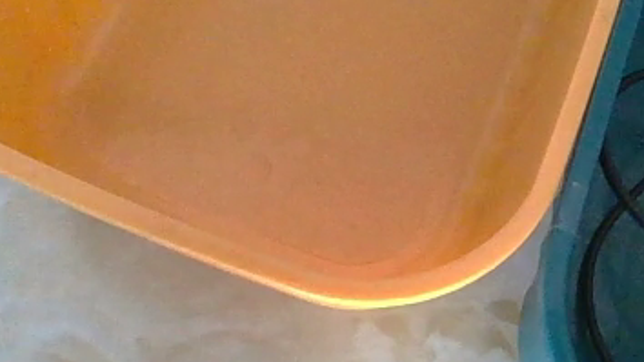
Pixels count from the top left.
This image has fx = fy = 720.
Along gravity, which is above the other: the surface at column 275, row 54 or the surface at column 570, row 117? the surface at column 570, row 117
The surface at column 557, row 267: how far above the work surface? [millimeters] 66 mm
